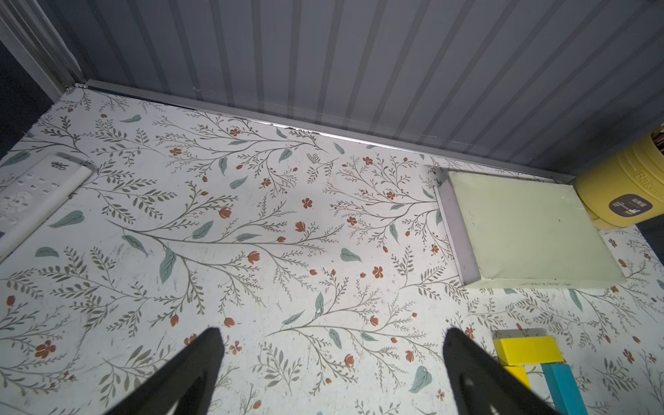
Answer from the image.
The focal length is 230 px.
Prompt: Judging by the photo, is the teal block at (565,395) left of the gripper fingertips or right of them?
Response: right

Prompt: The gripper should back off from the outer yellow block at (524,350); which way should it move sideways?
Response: left

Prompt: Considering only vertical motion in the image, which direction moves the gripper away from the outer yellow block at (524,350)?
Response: up

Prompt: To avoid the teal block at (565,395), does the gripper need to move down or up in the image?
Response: up

